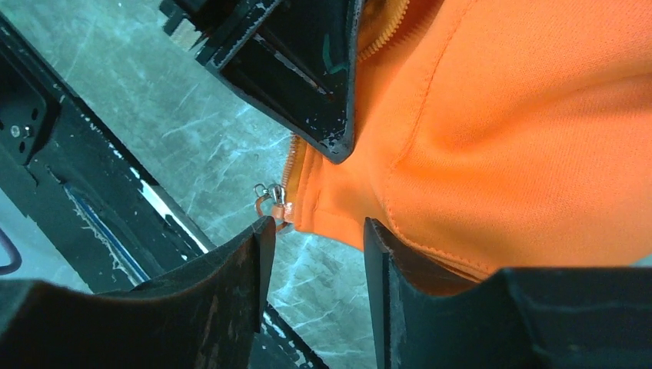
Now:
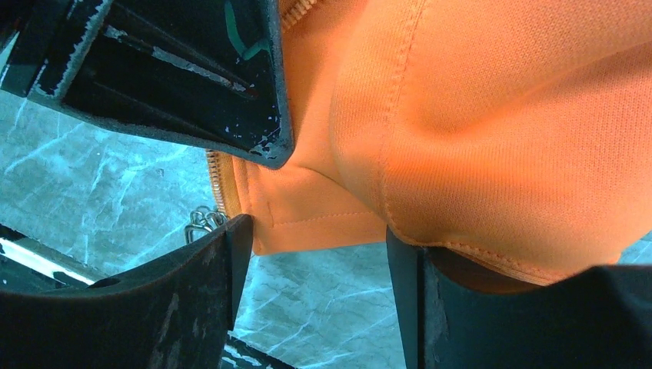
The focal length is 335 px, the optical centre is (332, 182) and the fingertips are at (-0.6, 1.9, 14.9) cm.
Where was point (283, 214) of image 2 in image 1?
[326, 204]
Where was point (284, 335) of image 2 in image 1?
[310, 316]
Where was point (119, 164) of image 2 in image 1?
[231, 145]
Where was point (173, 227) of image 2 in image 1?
[252, 200]
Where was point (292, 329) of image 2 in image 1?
[318, 312]
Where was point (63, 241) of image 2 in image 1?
[179, 193]
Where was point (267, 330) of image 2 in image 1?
[298, 307]
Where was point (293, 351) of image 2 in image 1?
[314, 334]
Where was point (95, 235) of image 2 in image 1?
[200, 194]
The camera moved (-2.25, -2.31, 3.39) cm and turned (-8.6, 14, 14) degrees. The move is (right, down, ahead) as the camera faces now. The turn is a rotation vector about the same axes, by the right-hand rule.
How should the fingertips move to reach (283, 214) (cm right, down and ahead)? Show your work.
Match in image 1: (326, 204)
Lens distortion: small
Without the rotation = (326, 204) rotated by (8.6, -14, -14) degrees = (242, 165)
Disparity in y = 165 − 214 = -49 px
Pixels from centre = 165 − 182 = -17 px
Depth = (focal length × move down − pixels from centre × move ahead) ÷ disparity = (335 × (-2.31) − (-17) × 3.39) ÷ (-49) = (-773.85 − (-57.63)) ÷ (-49) = -716.22 ÷ (-49) = 14.6 cm
Right of the camera = (x − centre x) × depth ÷ focal length = (283 − 332) × 14.6 ÷ 335 = -2.1 cm
Down from the camera = (y − centre y) × depth ÷ focal length = (214 − 182) × 14.6 ÷ 335 = 1.4 cm
Offset = (right, down, depth) − fingertips = (-2.1, 1.4, 14.6) − (-0.6, 1.9, 14.9) = (-1.5, -0.5, -0.3) cm
Between the fingers? yes
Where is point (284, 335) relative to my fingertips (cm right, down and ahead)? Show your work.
Match in image 1: (310, 316)
Lens distortion: small
Without the rotation = (310, 316) rotated by (8.6, -14, -14) degrees = (256, 276)
Disparity in y = 276 − 335 = -59 px
Pixels from centre = 276 − 182 = 94 px
Depth = (focal length × move down − pixels from centre × move ahead) ÷ disparity = (335 × (-2.31) − 94 × 3.39) ÷ (-59) = (-773.85 − 318.66) ÷ (-59) = -1092.51 ÷ (-59) = 18.5 cm
Right of the camera = (x − centre x) × depth ÷ focal length = (284 − 332) × 18.5 ÷ 335 = -2.7 cm
Down from the camera = (y − centre y) × depth ÷ focal length = (335 − 182) × 18.5 ÷ 335 = 8.4 cm
Offset = (right, down, depth) − fingertips = (-2.7, 8.4, 18.5) − (-0.6, 1.9, 14.9) = (-2.1, 6.5, 3.6) cm
Between the fingers? no
